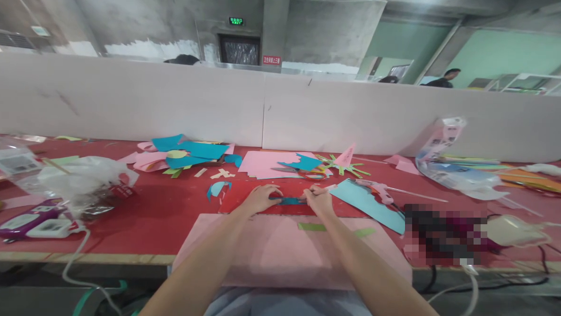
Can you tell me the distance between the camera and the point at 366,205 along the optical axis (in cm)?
44.7

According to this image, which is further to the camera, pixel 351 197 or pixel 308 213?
pixel 351 197

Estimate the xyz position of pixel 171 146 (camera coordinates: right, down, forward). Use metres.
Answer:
(-0.472, -0.066, 0.623)

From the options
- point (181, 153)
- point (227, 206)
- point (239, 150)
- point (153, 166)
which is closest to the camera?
point (227, 206)

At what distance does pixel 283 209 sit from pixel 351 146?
1.410 ft

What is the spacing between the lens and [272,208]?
15.50 inches

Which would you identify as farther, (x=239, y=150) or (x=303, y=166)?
(x=239, y=150)

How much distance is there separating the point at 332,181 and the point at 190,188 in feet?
1.554

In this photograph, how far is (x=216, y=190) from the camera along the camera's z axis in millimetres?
442

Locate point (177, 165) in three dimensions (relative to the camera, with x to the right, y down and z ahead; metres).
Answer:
(-0.367, 0.036, 0.515)

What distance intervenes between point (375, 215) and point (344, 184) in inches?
5.72

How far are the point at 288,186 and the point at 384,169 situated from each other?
1.595 feet

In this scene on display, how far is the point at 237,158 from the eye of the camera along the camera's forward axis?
2.066 feet

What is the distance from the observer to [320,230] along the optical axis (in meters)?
0.355

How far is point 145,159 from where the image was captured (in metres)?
0.515

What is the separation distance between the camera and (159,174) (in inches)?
19.12

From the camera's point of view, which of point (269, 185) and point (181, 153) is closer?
point (269, 185)

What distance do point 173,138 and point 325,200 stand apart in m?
0.721

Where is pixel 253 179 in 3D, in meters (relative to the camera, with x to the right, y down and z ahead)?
(-0.094, 0.100, 0.508)

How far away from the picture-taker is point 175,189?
0.435 metres

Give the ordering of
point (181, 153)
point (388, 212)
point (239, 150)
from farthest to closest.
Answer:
point (239, 150)
point (181, 153)
point (388, 212)

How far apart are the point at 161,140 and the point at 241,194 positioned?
50.7 cm

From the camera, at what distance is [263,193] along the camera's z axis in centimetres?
38.6
